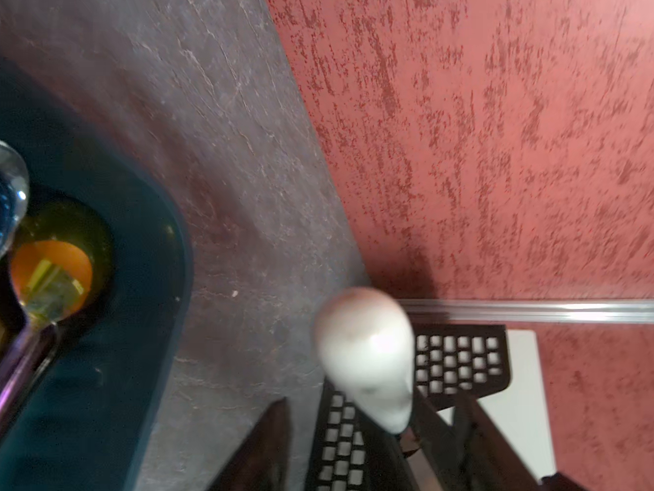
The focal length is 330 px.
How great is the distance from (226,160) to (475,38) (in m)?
0.314

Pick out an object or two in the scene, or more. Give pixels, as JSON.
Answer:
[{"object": "spoon", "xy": [365, 347]}]

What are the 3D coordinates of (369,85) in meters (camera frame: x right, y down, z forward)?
(0.060, -0.206, 0.442)

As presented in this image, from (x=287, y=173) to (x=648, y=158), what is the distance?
508 mm

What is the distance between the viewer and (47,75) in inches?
7.51

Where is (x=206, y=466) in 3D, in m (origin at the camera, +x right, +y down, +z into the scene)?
(-0.096, 0.169, 0.298)

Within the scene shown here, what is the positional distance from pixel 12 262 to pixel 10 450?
0.081 metres

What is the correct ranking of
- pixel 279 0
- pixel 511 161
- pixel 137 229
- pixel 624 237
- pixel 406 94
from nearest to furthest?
pixel 137 229, pixel 279 0, pixel 406 94, pixel 511 161, pixel 624 237

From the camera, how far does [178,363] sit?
0.271 metres

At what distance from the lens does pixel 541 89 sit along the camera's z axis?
1.250 ft

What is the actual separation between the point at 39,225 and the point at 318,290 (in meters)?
0.374

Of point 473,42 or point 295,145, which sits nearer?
point 473,42

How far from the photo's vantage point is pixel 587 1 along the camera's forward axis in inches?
12.01

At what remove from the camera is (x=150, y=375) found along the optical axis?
0.172 metres

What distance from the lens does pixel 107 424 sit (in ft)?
0.552

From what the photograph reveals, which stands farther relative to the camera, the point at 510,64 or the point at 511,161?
the point at 511,161

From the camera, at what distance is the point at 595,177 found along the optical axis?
448mm

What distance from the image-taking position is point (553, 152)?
438mm
